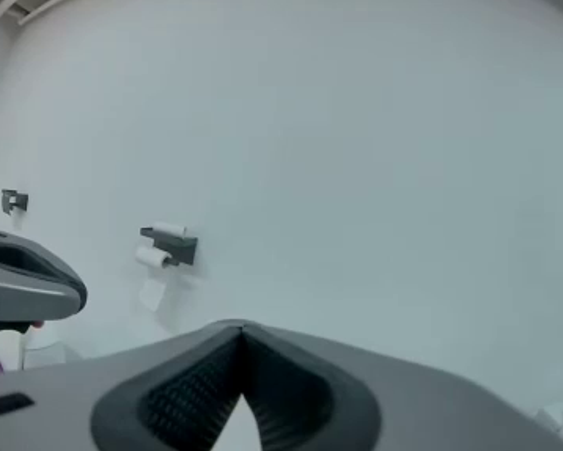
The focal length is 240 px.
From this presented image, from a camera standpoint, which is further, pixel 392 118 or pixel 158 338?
pixel 158 338

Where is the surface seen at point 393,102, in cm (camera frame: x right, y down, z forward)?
(34.8, -35.9, 64.0)

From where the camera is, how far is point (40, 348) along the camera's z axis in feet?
1.712

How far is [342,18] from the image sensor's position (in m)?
0.643

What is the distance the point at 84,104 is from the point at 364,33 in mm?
1190

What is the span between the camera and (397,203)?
0.651 meters

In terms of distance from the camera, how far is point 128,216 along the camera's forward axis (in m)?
0.748

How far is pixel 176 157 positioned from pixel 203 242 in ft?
0.990

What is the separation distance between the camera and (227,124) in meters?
0.697

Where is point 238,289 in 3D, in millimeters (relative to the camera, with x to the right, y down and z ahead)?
(-129, 200, 709)

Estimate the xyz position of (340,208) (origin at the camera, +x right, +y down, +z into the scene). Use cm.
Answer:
(16.7, -4.8, 66.9)

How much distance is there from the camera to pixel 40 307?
0.104m

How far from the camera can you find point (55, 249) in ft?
2.646

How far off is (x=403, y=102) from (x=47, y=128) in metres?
1.583

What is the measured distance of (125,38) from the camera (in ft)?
2.415

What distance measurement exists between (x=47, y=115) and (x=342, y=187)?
1.471 metres

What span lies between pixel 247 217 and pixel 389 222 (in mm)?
407

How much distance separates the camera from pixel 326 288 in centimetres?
68.0

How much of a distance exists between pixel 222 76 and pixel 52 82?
109.7cm

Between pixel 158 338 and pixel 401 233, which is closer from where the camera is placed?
pixel 401 233
